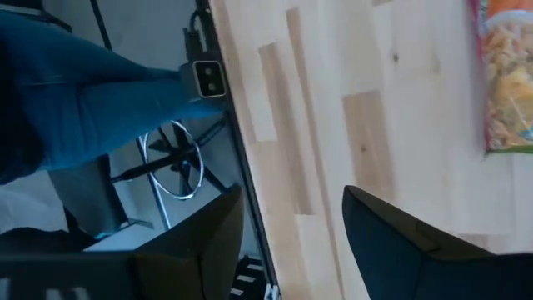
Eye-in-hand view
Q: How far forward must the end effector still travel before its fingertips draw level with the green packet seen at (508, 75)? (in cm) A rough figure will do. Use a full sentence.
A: The remaining forward travel before the fingers are even with the green packet seen at (508, 75) is 9 cm.
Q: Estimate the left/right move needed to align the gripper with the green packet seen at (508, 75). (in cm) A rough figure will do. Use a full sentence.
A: Lining my fingers up with the green packet seen at (508, 75) takes a sideways move of 15 cm right.
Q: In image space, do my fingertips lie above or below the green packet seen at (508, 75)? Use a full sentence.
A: In the photo, the fingertips are below the green packet seen at (508, 75).
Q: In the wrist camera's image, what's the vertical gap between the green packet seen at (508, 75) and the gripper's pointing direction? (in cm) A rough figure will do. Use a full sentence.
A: In tool coordinates, the vertical delta from the gripper's pointing axis to the green packet seen at (508, 75) is 4 cm up.
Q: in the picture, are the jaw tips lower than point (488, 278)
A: No.
